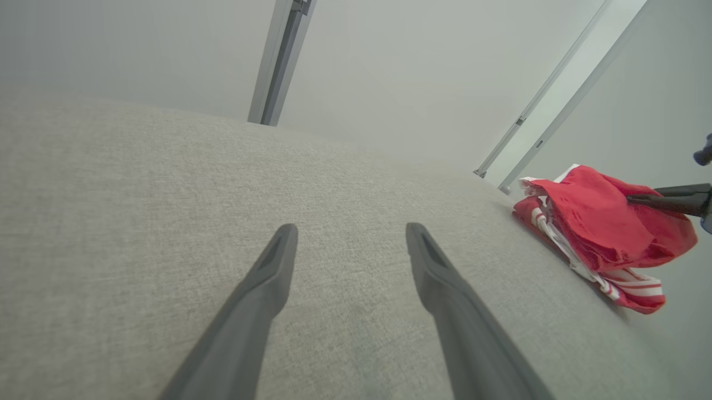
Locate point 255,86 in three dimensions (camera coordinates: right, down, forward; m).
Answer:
(-0.187, -0.200, 0.513)

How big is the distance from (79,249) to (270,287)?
82mm

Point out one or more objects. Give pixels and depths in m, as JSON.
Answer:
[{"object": "garment", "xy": [601, 233], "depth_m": 0.306}]

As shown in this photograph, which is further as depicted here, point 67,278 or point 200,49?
point 200,49

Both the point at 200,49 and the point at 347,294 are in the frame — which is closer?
the point at 347,294

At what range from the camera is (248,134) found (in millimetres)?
252

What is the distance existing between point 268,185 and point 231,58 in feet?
1.264

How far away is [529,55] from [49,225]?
1085 millimetres

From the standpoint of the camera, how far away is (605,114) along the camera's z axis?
906 millimetres

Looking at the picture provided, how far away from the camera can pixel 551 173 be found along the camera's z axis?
101.7 cm

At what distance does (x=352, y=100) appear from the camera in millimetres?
645

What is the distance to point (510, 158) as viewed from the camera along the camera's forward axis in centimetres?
105.8

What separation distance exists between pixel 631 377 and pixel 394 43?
633 millimetres

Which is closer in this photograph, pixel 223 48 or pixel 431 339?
pixel 431 339

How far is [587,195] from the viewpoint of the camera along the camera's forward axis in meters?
0.330

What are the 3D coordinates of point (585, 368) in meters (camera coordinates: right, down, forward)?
(0.157, 0.119, 0.178)

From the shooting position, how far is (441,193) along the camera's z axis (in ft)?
1.060

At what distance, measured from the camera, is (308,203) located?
0.607 ft
